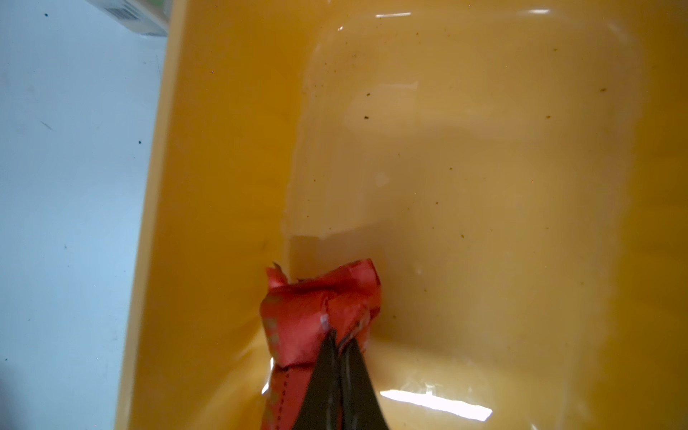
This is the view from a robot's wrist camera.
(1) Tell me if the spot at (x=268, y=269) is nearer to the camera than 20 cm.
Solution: Yes
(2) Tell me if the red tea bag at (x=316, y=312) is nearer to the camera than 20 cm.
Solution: Yes
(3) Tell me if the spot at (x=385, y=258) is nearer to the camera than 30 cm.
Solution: Yes
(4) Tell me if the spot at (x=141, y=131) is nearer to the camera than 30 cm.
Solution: Yes
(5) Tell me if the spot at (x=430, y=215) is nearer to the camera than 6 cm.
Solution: No
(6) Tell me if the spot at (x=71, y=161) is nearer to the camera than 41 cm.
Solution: Yes
